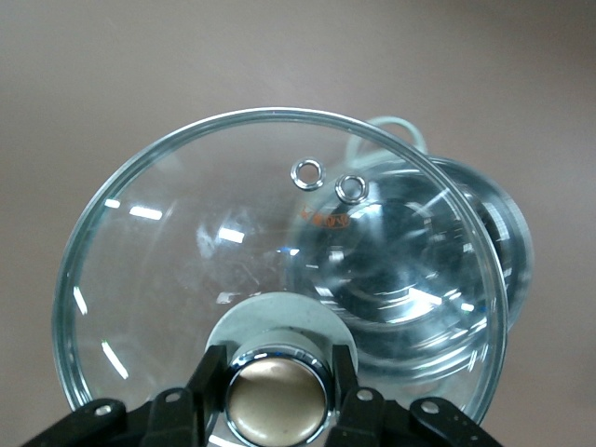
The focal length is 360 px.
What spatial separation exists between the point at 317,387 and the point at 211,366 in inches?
1.62

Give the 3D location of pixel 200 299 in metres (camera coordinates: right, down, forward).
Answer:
(-0.063, 0.045, 0.227)

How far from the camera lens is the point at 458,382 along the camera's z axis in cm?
20.3

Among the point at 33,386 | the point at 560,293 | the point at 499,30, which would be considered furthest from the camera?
the point at 33,386

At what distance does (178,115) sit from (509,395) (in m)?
0.604

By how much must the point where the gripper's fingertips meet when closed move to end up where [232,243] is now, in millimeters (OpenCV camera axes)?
(-34, -52, 68)

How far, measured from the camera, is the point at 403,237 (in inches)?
9.11

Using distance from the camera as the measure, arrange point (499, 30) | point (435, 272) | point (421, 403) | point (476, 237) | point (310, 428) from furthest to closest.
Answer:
1. point (499, 30)
2. point (435, 272)
3. point (476, 237)
4. point (310, 428)
5. point (421, 403)

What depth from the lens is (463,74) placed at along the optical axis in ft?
1.435

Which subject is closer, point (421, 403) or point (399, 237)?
point (421, 403)

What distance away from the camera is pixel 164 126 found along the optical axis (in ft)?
1.486

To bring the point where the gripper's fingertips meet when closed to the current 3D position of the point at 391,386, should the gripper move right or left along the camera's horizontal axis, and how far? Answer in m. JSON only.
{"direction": "right", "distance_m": 0.063}

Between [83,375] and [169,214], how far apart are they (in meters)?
0.101

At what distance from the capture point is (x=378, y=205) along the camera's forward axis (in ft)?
0.761

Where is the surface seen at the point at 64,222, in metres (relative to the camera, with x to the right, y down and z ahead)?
(-0.317, -0.007, 0.480)

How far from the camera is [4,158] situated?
464 millimetres

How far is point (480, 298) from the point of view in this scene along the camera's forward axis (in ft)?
0.662

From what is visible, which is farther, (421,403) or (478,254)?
(478,254)

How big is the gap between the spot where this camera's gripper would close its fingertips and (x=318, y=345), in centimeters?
2.2

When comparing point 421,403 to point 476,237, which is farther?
point 476,237

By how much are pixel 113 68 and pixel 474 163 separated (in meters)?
0.467

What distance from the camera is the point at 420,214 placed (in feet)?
0.729

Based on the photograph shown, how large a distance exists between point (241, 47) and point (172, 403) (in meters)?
0.423

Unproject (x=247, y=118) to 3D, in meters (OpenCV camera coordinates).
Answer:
(-0.028, -0.058, 0.190)

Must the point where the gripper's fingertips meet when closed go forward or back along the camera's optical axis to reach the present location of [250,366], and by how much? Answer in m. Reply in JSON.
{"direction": "back", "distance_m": 0.029}

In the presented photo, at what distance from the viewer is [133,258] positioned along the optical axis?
0.704 feet

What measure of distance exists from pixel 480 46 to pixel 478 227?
345 millimetres
